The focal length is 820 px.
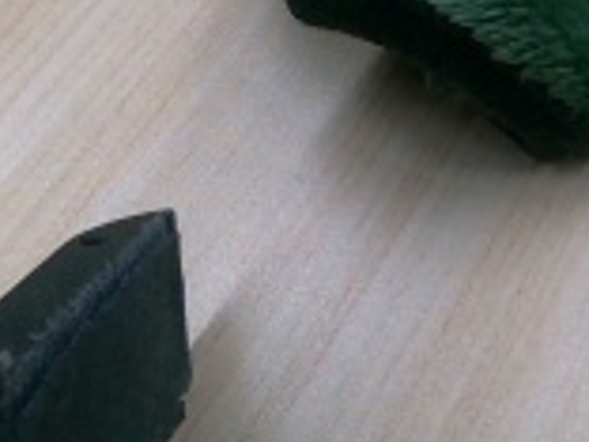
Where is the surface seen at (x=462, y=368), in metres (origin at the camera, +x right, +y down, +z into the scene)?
(0.021, 0.019, 0.102)

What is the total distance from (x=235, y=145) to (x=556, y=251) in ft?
0.160

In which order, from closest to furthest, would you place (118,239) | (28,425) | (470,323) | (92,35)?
(28,425)
(118,239)
(470,323)
(92,35)

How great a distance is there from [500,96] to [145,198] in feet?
0.174

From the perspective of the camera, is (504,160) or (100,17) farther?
(100,17)

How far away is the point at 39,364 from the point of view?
0.217 ft

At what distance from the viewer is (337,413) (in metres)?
0.102

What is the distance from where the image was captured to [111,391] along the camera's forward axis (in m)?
0.077

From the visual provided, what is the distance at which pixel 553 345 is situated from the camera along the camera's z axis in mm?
102

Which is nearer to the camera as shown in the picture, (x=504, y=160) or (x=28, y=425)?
(x=28, y=425)

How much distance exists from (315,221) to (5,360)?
0.185 ft

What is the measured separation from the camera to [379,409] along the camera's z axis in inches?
4.00

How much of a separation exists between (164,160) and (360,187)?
0.095 ft

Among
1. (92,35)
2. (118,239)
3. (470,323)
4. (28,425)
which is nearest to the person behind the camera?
(28,425)

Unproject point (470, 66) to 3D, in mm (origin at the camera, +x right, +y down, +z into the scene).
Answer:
(20, -18, 93)

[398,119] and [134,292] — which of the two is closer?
[134,292]

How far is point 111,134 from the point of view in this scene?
0.416 ft

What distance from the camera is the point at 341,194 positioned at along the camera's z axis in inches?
4.58

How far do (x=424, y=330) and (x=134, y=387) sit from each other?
0.132ft

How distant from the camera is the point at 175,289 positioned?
0.090 m

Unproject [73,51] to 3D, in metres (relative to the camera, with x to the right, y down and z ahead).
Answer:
(-0.034, -0.027, 0.135)

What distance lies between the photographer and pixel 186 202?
12.0cm

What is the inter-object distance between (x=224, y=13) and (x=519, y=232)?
0.060m
